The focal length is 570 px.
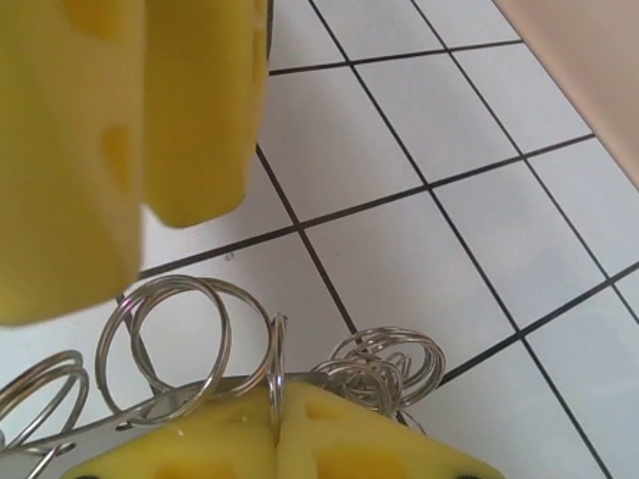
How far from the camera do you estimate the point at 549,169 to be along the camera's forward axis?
1.383 ft

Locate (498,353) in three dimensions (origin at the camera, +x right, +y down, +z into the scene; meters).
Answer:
(0.096, 0.061, 0.320)

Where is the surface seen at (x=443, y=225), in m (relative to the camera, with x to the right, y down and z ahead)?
(0.073, -0.009, 0.347)

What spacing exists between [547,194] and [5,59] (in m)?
0.415

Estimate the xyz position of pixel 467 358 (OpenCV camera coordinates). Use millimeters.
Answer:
(76, 62, 308)

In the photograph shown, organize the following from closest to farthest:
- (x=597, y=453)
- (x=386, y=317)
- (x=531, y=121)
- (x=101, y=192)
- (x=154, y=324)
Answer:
(x=101, y=192) < (x=154, y=324) < (x=386, y=317) < (x=597, y=453) < (x=531, y=121)

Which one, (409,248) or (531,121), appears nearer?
(409,248)

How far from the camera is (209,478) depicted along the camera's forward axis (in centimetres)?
7.1

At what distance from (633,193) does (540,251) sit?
0.136 metres

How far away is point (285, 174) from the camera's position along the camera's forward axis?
31.0cm

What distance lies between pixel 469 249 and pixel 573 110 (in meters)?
0.205

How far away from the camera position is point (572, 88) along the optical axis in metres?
0.495

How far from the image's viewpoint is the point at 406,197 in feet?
1.126

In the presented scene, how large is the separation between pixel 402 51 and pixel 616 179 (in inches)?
7.64

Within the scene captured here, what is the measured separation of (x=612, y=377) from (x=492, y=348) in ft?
0.279

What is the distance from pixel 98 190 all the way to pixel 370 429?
1.98 inches

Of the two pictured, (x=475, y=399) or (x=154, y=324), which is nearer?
(x=154, y=324)

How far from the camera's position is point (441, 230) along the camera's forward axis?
13.51 inches

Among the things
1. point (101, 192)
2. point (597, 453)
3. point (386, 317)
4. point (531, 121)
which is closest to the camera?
point (101, 192)

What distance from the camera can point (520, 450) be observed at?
0.975 feet

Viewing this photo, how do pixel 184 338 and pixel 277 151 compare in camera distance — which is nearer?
pixel 184 338

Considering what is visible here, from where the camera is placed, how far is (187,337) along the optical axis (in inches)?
9.61

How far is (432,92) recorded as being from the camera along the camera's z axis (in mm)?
404
